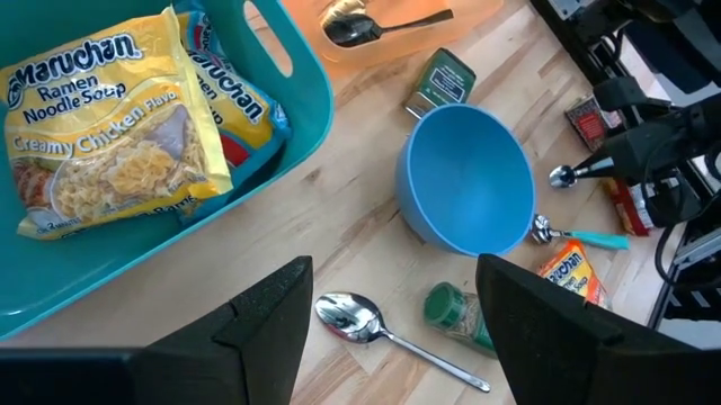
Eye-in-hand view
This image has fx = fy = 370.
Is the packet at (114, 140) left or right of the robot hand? I'd say left.
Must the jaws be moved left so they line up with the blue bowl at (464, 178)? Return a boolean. false
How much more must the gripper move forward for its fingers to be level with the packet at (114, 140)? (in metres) 0.132 metres.
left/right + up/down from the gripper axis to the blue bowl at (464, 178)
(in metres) The gripper should go 0.102 metres right and 0.055 metres down.
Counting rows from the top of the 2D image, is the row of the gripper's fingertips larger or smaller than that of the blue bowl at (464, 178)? The row number is larger for the gripper's fingertips.
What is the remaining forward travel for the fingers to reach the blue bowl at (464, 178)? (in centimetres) It's 30.0 centimetres.
